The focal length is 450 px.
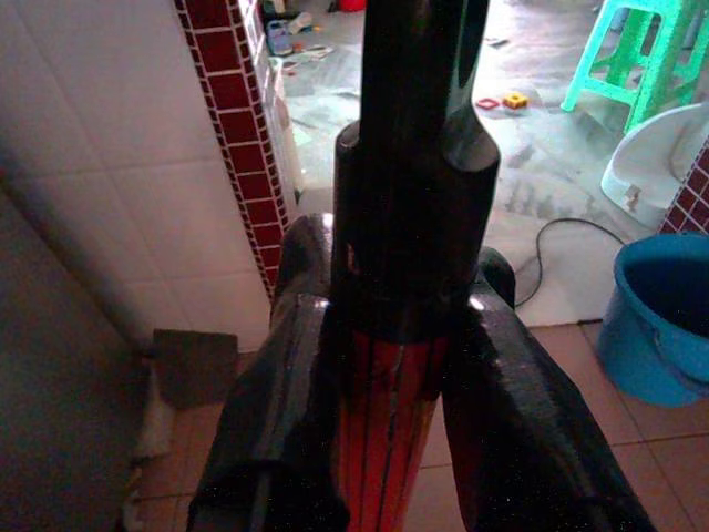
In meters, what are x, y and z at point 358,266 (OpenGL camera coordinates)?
(0.000, 0.000, -0.068)

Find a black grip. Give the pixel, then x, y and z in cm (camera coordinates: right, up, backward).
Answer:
[410,200], at (0.7, 0.9, -6.0)

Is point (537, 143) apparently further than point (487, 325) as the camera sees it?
Yes

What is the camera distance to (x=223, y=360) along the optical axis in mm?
933

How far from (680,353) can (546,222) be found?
542mm

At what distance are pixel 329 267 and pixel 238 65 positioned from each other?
1.818 ft

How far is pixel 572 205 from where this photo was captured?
121.9 centimetres

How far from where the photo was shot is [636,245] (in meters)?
0.834

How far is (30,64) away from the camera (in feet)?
1.816

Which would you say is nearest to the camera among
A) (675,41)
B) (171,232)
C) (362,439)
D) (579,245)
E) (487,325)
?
(487,325)

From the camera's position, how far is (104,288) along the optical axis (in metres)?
0.842

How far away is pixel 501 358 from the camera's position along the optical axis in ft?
0.213

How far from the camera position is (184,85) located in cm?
57.9

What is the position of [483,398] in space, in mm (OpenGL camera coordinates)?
(18, -19, -63)

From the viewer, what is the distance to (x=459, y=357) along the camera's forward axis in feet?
0.244

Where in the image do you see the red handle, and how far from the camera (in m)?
(388, 443), 0.093 m

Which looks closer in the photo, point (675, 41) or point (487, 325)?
point (487, 325)

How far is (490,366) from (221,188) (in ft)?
2.239

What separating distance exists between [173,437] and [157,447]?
1.38 inches
